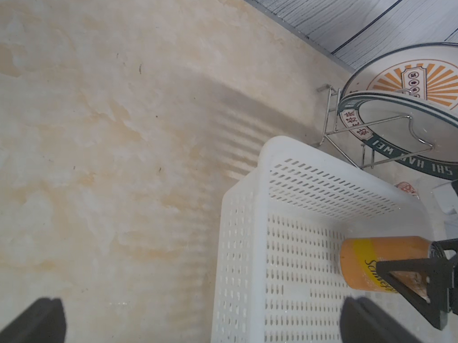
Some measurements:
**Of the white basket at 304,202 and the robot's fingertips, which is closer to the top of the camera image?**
the white basket at 304,202

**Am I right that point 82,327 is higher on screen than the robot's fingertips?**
no

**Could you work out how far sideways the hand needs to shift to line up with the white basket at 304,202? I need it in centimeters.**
right by 14.6 centimeters

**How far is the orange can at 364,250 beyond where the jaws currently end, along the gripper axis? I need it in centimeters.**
approximately 21.8 centimeters

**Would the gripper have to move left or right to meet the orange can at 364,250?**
right

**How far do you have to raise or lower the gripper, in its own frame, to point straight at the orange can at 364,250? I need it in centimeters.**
down by 21.3 centimeters

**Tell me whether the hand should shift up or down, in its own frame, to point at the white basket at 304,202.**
down

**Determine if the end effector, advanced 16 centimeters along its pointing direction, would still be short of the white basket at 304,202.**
yes

